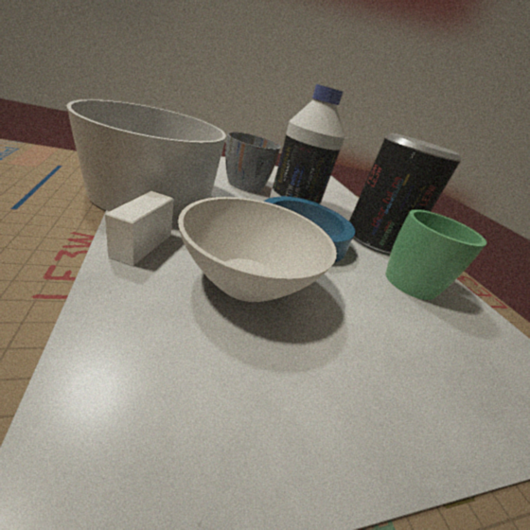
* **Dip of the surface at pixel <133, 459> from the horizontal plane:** 0°
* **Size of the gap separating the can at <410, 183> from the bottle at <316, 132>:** 0.041 m
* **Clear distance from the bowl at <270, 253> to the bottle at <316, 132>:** 0.105 m
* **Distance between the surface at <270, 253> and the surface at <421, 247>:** 0.121 m
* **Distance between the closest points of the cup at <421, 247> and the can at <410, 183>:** 0.016 m
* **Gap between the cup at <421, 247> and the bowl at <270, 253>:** 0.078 m
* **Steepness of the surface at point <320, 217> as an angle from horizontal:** 90°
